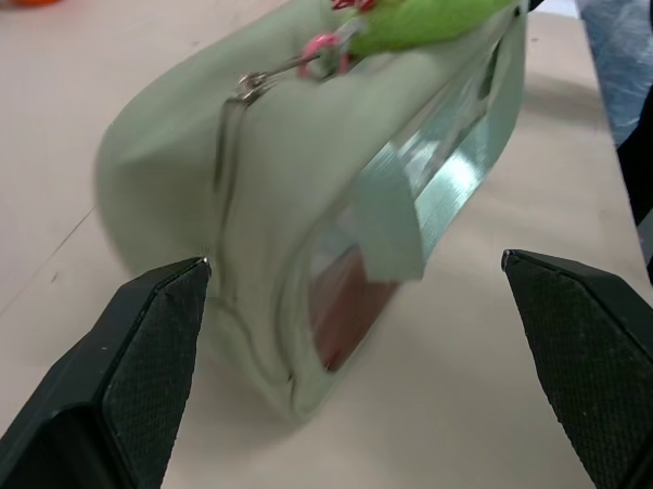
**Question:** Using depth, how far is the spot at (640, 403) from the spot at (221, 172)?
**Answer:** 10.4 cm

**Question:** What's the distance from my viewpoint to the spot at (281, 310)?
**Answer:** 13.9 cm

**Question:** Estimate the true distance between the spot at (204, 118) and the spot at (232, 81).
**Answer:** 1.6 cm

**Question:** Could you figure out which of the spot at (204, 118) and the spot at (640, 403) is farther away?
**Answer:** the spot at (204, 118)

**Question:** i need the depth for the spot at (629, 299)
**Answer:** 7.0 cm

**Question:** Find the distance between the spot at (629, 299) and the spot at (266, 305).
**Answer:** 9.7 cm

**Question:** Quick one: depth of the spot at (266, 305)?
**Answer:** 13.7 cm

